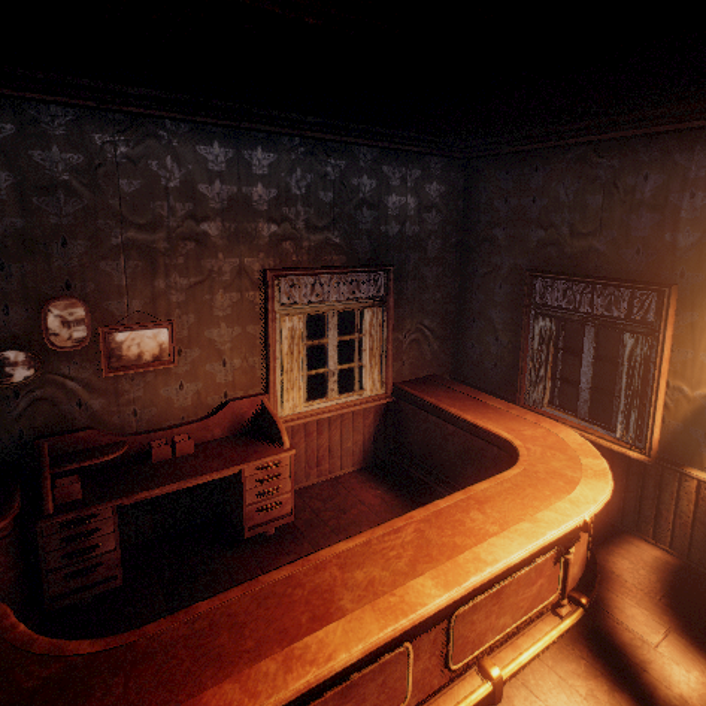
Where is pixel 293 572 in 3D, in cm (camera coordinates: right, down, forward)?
(-33, 122, 287)

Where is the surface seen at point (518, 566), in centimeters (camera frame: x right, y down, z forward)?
(108, 136, 316)

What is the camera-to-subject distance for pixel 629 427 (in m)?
4.48

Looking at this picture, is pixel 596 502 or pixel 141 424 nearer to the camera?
pixel 596 502

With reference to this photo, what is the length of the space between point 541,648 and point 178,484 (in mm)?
2918

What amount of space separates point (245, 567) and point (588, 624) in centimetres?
278

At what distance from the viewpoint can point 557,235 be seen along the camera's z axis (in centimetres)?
484

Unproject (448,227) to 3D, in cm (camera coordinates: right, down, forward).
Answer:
(122, -161, 589)

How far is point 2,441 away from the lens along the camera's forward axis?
13.2 ft

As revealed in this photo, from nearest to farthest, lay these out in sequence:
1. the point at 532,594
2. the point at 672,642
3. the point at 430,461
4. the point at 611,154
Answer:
1. the point at 532,594
2. the point at 672,642
3. the point at 611,154
4. the point at 430,461

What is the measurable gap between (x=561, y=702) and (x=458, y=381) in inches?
149

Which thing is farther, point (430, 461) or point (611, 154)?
point (430, 461)

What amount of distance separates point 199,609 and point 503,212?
188 inches

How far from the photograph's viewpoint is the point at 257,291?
478 centimetres

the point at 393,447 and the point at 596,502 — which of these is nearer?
the point at 596,502

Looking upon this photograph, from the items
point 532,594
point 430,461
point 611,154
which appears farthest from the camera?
point 430,461

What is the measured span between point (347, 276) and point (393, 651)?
354 cm

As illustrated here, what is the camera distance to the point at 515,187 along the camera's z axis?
5.19 metres

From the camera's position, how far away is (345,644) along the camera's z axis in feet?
7.86

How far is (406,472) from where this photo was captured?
586 centimetres

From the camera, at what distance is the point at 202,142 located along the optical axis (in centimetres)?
417

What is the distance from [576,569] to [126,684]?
2.98 m

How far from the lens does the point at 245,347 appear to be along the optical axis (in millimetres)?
4859
